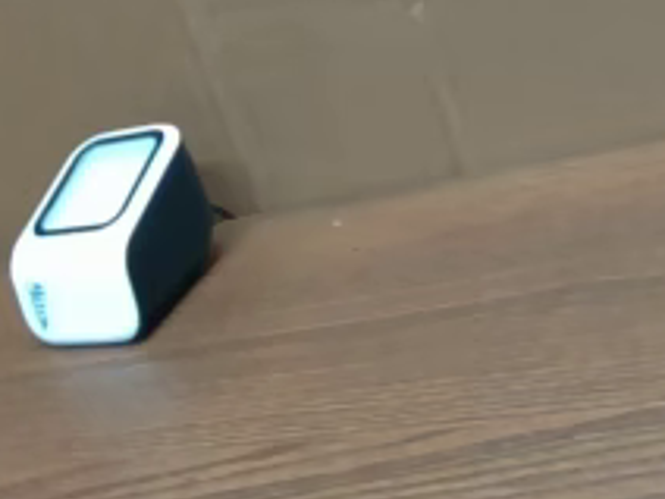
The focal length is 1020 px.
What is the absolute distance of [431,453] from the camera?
414 millimetres

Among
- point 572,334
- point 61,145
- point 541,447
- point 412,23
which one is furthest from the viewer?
point 61,145

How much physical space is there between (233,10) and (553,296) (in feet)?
0.948

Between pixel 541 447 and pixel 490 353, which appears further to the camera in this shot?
pixel 490 353

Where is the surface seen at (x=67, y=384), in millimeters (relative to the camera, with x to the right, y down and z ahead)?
(-148, 75, 578)

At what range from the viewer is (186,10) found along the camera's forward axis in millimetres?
656

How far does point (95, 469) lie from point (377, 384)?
0.141 metres

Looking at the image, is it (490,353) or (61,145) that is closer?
(490,353)

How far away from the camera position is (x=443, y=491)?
0.392m

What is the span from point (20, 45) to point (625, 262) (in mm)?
447

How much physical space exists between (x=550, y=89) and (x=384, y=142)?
0.113 metres

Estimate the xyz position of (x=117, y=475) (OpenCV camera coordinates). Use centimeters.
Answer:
(-9.9, 10.5, 47.7)

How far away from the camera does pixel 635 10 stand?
1.880 ft

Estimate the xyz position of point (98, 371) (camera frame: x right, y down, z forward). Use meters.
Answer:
(-0.131, 0.069, 0.580)

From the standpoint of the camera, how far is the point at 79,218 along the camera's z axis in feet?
1.989

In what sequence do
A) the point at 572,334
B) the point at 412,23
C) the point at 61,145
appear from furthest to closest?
the point at 61,145
the point at 412,23
the point at 572,334

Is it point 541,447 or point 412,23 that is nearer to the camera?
point 541,447

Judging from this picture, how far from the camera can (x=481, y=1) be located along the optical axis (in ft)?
1.957

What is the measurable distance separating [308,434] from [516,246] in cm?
16.5

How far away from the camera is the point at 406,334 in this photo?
1.654 ft

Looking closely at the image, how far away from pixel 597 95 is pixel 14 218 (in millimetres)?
455

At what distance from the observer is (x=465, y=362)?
46.4cm

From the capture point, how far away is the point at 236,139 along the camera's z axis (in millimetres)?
695
